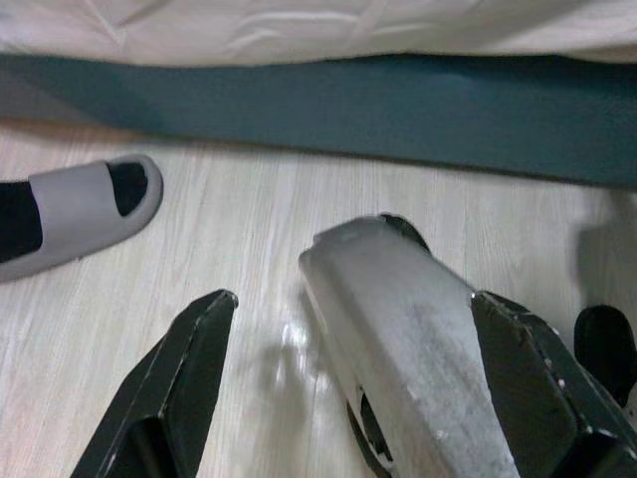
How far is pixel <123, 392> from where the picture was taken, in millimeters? Approx. 72 mm
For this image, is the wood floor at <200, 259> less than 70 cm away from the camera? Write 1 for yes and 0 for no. 1
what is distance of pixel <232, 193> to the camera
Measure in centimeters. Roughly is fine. Approx. 56 cm
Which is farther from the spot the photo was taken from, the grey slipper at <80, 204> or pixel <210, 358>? The grey slipper at <80, 204>
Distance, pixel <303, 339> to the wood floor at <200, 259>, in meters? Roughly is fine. Approx. 0.17 m
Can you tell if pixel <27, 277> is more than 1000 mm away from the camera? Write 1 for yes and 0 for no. 0
